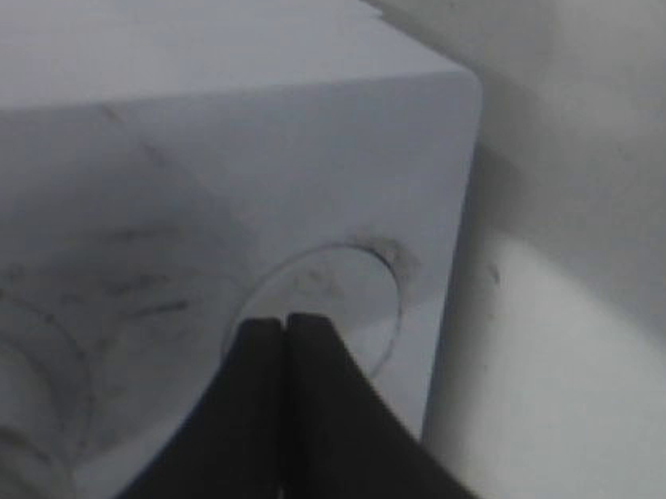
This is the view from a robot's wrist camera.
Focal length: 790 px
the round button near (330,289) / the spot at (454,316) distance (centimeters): 5
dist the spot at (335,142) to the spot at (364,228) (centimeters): 2
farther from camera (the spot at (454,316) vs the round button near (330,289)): spot at (454,316)
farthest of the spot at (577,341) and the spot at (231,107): spot at (577,341)
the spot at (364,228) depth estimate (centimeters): 13
